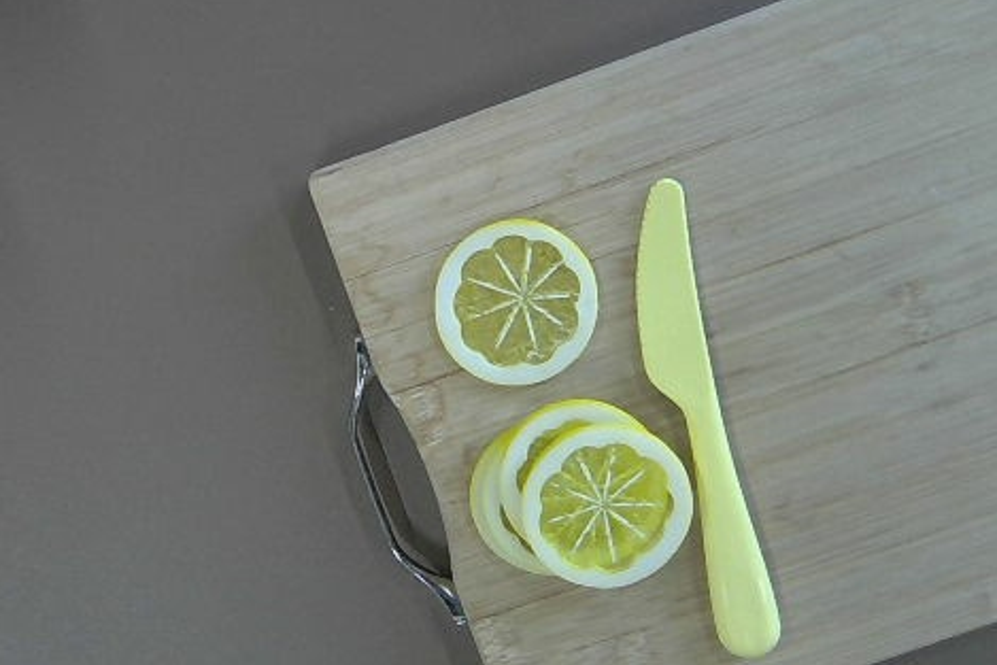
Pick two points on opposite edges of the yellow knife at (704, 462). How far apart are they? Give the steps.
Physical span: about 16.5 cm
Edges: (646, 203), (749, 656)
Apparent span = sqrt((749 - 646)^2 + (656 - 203)^2) = 465 px
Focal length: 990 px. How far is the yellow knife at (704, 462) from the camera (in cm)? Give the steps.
Distance from the camera = focal length * physical span / apparent span = 990 * 16.5 / 465 = 35.1 cm
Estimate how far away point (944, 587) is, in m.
0.355
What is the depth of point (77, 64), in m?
0.369
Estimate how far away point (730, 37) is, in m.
0.347
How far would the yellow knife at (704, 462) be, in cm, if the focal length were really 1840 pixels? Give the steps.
Distance from the camera = focal length * physical span / apparent span = 1840 * 16.5 / 465 = 65.3 cm
